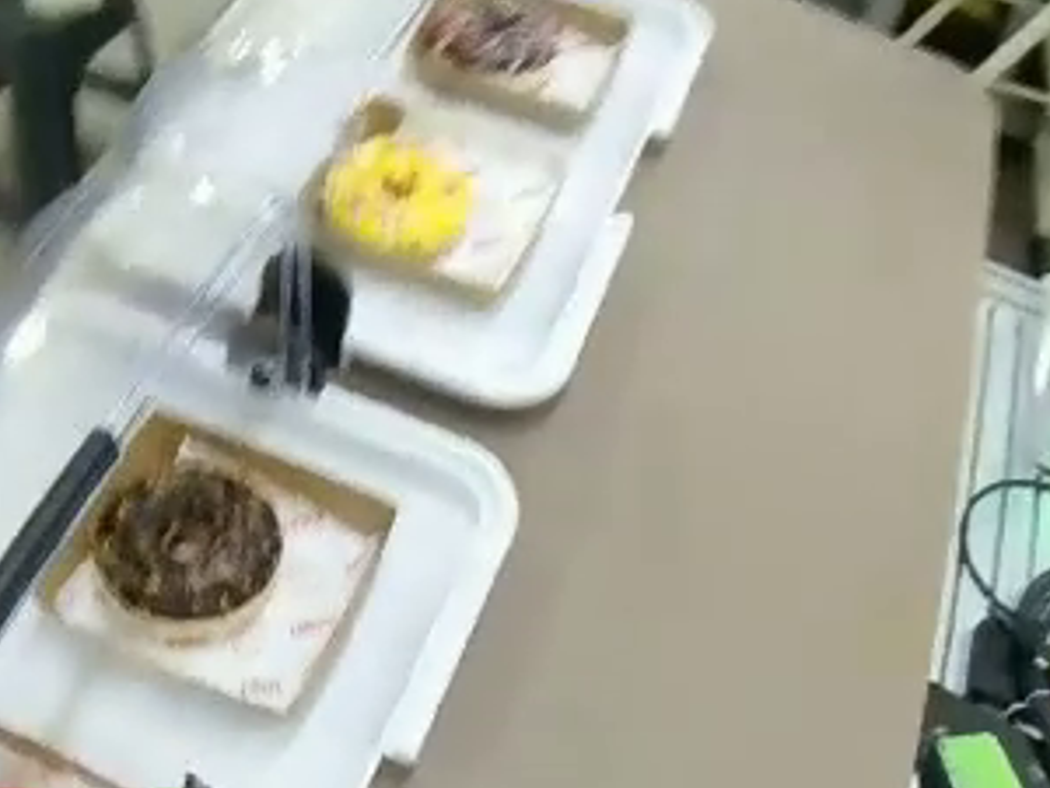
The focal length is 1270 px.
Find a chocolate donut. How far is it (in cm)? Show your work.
Location: (190, 544)
Endpoints: (92, 546), (281, 546)
Size in pixels = 281 - 92 = 189 px
Actual size ≈ 9.4 cm
Distance from the camera = focal length × actual size / size in pixels = 1270 × 9.4 / 189 = 63.2 cm
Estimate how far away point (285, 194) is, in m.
0.565
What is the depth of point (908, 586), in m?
0.699
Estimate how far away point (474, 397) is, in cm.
70.5
